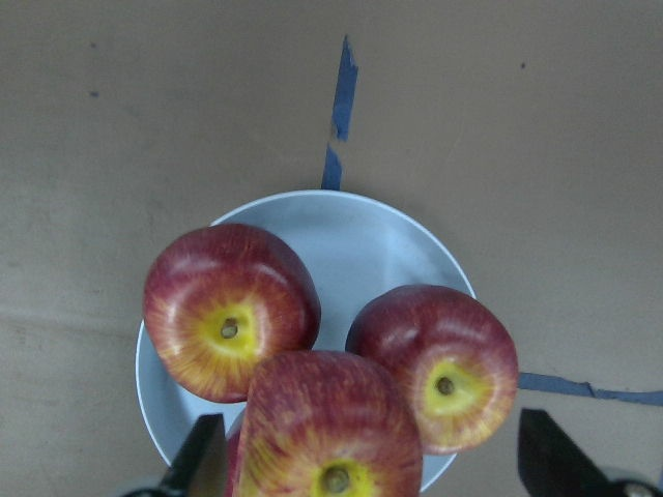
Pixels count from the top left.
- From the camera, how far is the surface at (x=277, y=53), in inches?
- 9.7 inches
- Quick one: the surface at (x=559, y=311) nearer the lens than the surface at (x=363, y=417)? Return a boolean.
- false
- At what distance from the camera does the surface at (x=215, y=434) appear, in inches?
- 5.3 inches
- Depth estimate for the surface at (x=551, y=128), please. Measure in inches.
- 10.4 inches
